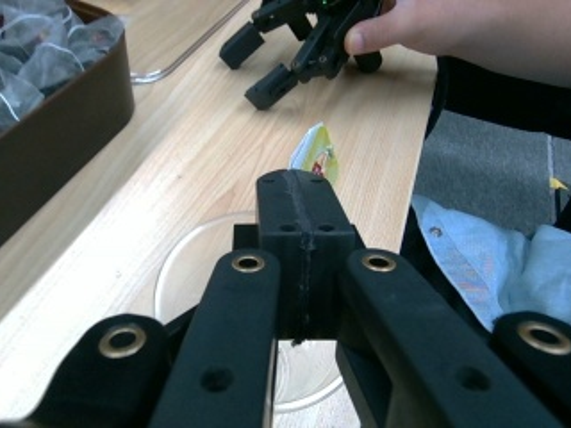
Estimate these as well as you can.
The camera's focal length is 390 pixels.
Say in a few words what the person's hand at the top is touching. a black mechanical device
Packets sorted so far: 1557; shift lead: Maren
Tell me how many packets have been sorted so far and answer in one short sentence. 1557 packets have been sorted so far.
Estimate the distance from the camera to the dark brown divided box at (16, 179). 20.7cm.
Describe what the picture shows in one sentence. A black gripper is over a light wooden table with a clear round dish, a small yellow-green packet and a brown box of wrapped packets, while a person's hand touches another black device at the top.
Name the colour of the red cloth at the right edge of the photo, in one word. Blue
